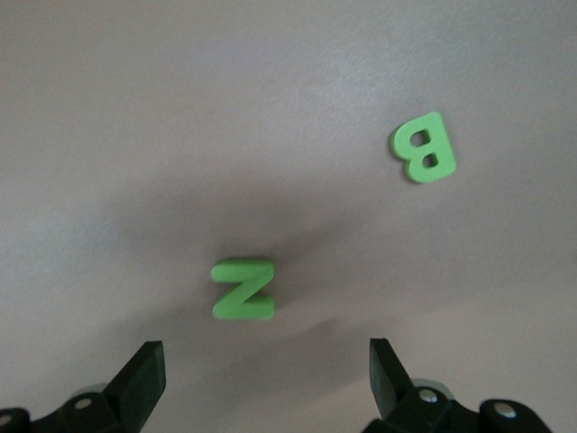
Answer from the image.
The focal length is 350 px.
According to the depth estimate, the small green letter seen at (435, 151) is 165 millimeters from the camera.
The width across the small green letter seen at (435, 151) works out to 24 millimeters.
